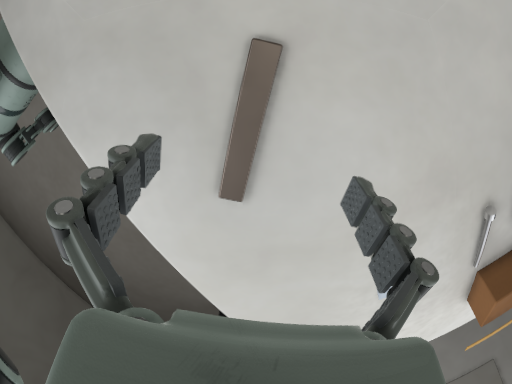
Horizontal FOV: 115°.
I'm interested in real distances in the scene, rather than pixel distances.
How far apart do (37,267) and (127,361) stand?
2.614 m

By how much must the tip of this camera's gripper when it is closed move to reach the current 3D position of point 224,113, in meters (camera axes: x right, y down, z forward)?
(-0.039, -0.084, 0.153)

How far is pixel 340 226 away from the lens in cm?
39.9

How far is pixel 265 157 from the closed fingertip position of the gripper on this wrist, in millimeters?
189

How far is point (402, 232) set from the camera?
4.15 inches

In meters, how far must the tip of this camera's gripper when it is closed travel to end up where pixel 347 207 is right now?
0.060

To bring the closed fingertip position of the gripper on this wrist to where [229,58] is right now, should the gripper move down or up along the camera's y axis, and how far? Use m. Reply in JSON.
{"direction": "up", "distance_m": 0.141}

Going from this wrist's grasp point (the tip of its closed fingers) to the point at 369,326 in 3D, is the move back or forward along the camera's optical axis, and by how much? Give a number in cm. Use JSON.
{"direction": "back", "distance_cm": 7.8}

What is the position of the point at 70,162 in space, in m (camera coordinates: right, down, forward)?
(-1.054, -0.168, 1.174)

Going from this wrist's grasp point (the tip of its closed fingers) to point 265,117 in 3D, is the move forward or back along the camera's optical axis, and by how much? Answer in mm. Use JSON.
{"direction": "forward", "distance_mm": 155}

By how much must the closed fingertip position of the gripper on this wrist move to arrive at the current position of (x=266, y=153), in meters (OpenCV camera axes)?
(0.013, -0.038, 0.182)

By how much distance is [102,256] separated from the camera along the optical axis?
0.062 meters

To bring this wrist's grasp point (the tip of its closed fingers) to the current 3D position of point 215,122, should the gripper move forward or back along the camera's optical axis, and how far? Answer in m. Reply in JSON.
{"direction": "forward", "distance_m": 0.159}

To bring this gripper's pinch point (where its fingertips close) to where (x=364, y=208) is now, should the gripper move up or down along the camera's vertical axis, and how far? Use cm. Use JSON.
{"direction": "down", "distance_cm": 2.2}

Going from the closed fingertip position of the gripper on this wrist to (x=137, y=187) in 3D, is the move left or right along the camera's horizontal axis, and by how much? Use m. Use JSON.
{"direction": "left", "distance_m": 0.059}

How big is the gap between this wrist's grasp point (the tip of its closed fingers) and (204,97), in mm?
186

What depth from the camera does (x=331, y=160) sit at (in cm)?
33.5

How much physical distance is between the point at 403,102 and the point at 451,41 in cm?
12.2

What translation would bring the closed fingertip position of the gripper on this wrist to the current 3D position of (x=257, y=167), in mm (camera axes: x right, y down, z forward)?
(1, -21, 194)

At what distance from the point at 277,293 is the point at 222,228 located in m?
0.207
